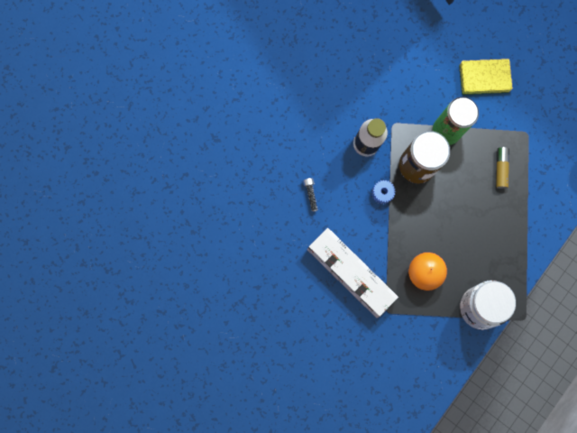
> The spot at pixel <367, 123> closer than 4.4 m to the lens?
Yep
> For this image, determine the depth of the spot at pixel <489, 320>. No need to be exact. Use a full sentence.
From the lens, the spot at pixel <489, 320> is about 2.0 m away.
> how far away is the box at <352, 272> from the camera in this shot
No need to be exact. Use a full sentence.
The picture puts the box at <352, 272> at a depth of 2.0 m.
